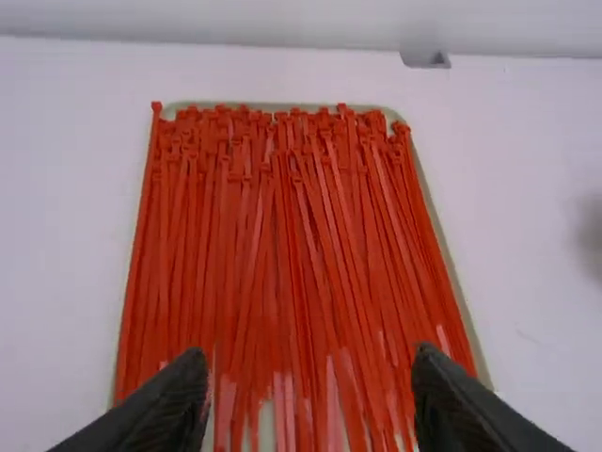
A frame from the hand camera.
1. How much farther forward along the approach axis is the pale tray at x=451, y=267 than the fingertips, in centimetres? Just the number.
19.8
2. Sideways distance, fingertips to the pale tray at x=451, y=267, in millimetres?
121 right
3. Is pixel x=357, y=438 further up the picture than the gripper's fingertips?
no
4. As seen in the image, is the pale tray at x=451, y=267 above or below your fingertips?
above
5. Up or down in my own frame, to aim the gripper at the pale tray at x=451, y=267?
down
